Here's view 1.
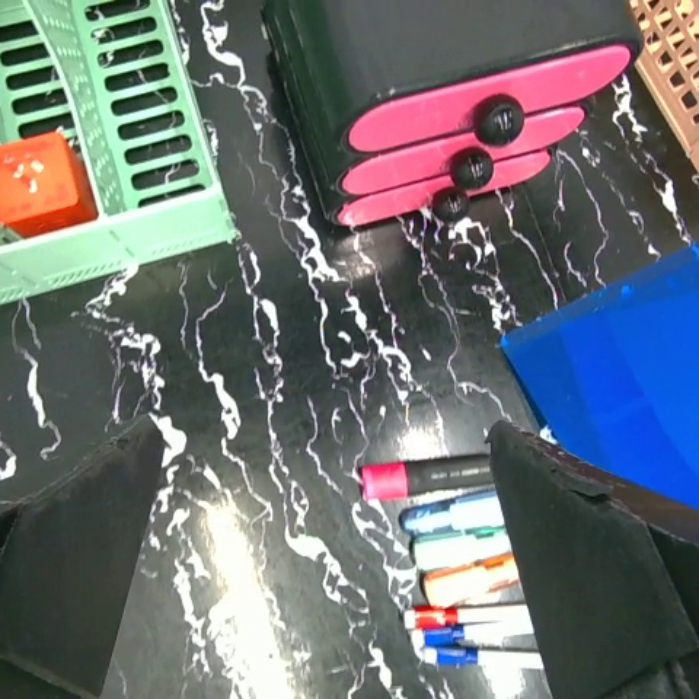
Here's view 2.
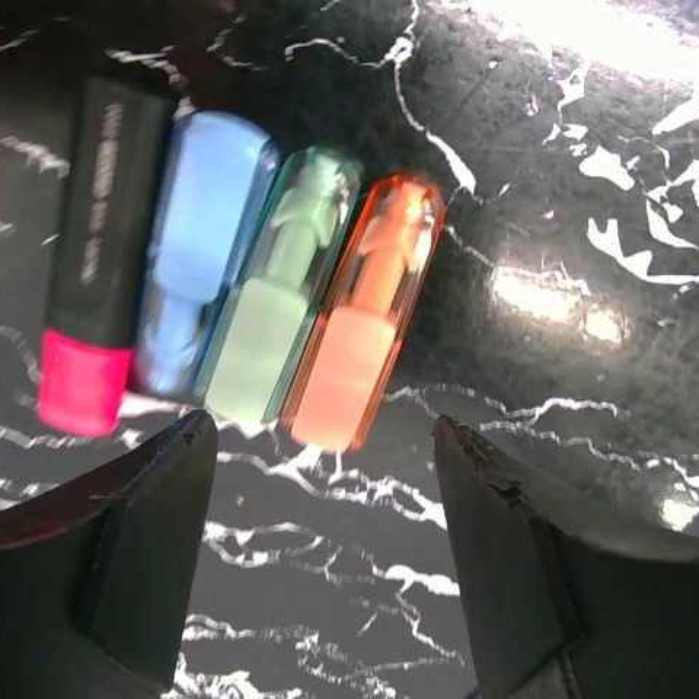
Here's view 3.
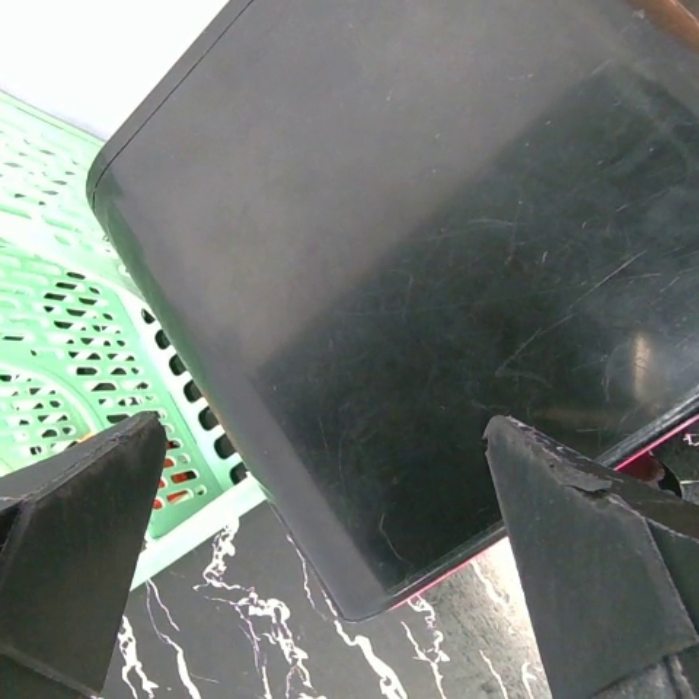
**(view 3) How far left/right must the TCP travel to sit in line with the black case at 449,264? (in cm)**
3.4 cm to the right.

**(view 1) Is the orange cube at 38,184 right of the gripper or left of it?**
Left.

